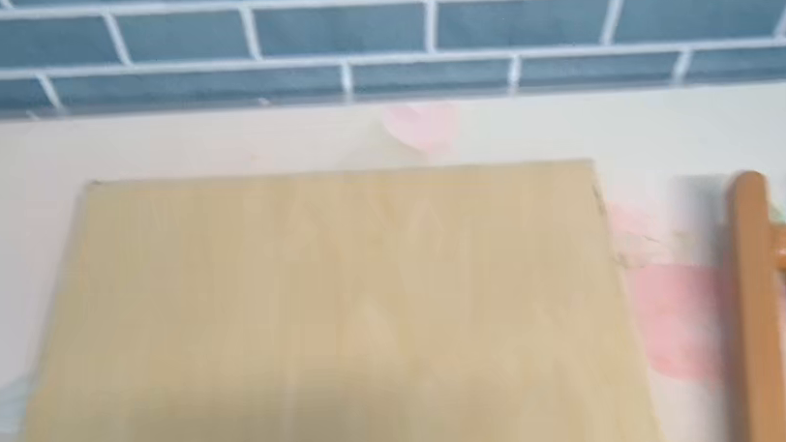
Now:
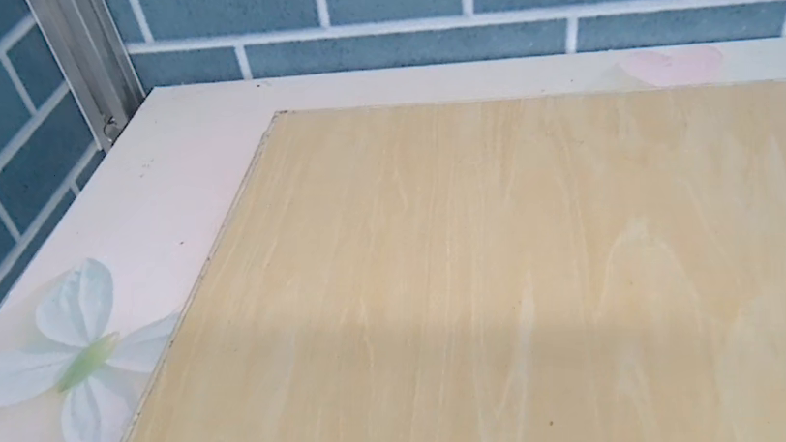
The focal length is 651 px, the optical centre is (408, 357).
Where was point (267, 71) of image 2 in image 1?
[76, 97]
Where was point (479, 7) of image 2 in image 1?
[265, 52]
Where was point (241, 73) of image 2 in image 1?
[49, 100]
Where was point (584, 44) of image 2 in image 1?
[358, 84]
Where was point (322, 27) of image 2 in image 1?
[123, 64]
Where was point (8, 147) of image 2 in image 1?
out of view
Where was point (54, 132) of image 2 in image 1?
out of view
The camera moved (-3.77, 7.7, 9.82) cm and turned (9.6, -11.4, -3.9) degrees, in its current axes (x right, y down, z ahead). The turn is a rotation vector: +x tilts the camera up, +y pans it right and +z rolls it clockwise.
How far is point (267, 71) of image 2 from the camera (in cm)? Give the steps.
Match in image 1: (76, 97)
Lens distortion: small, but non-square pixels can throw off triangulation
Depth by eye ≈ 44.3 cm
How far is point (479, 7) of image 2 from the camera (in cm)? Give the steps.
Match in image 1: (265, 52)
Lens distortion: small, but non-square pixels can throw off triangulation
Depth by eye ≈ 39.7 cm
